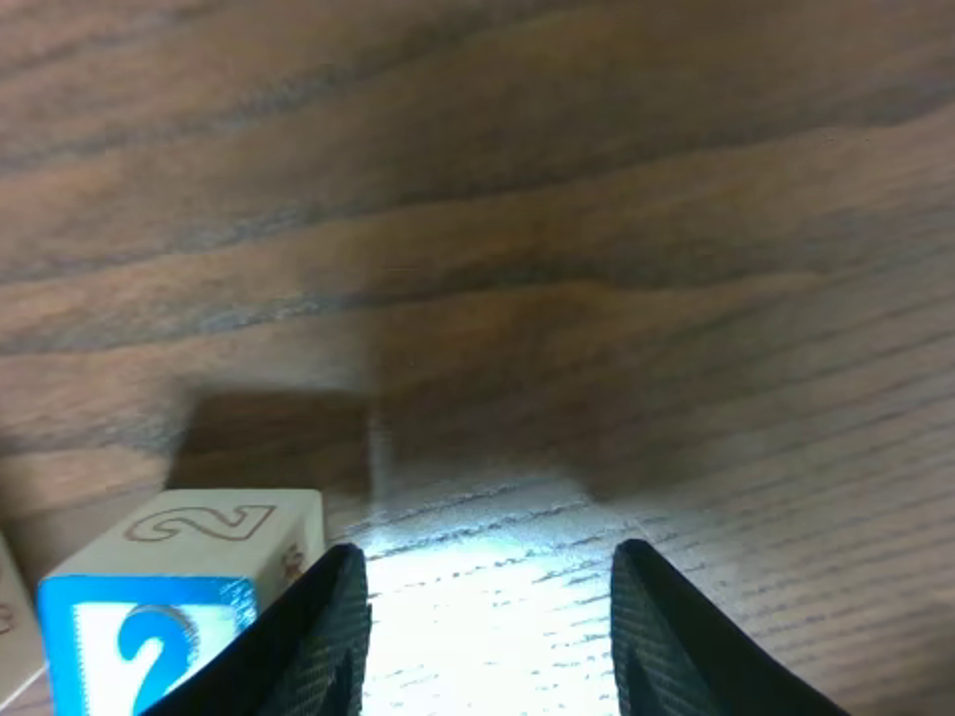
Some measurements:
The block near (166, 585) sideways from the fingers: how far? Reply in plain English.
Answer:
The arm's lateral step to align the jaws with the block near (166, 585) is 1.6in to the left.
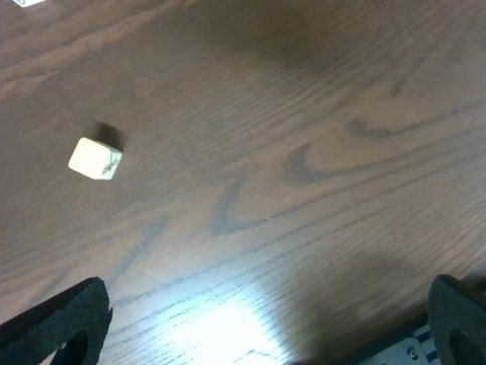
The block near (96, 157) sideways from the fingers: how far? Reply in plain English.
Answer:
The arm's lateral step to align the jaws with the block near (96, 157) is 6.0in to the left.
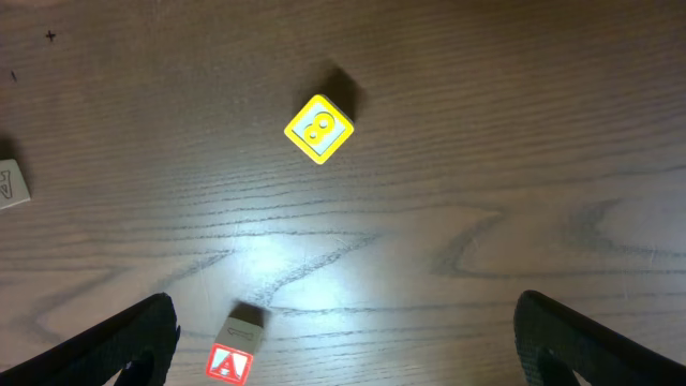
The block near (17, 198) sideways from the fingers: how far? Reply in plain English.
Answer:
The arm's lateral step to align the jaws with the block near (17, 198) is 8.8in to the left.
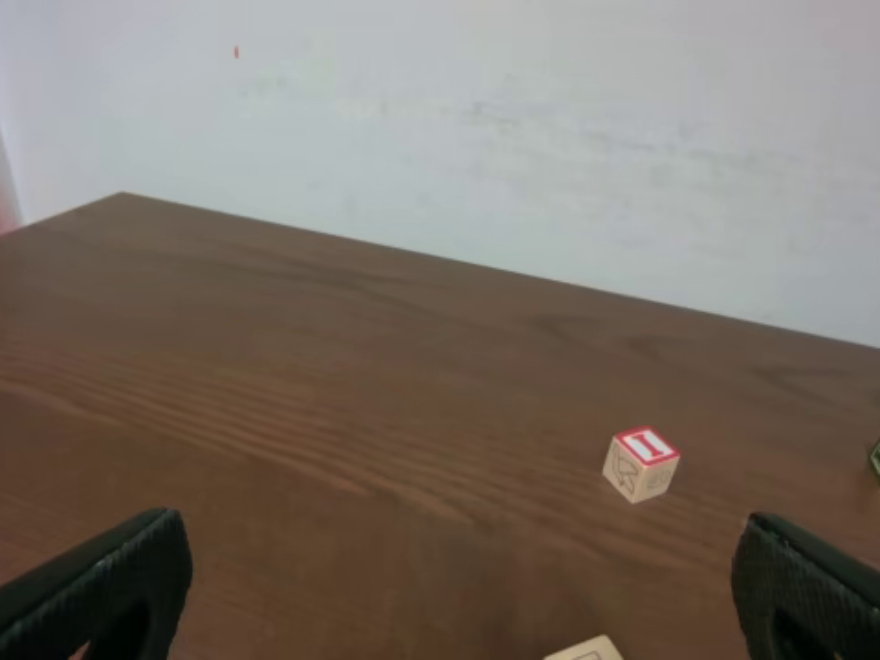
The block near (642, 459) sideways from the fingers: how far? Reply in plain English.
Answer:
The arm's lateral step to align the jaws with the block near (642, 459) is 4.3in to the right.
